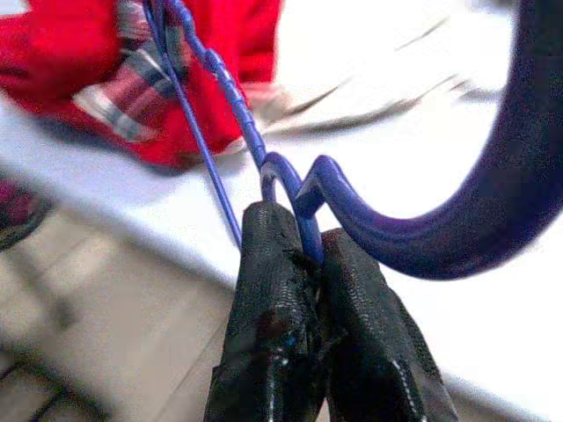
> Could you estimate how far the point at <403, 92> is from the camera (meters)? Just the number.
0.298
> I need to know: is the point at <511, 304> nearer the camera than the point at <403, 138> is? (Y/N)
Y
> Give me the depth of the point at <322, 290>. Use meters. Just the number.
0.075
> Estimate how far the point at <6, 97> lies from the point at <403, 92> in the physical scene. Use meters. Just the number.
0.299
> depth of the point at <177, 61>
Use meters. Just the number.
0.215
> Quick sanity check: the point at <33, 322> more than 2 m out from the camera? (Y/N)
N
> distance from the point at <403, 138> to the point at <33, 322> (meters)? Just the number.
0.947
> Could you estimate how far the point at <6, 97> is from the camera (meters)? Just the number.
0.246
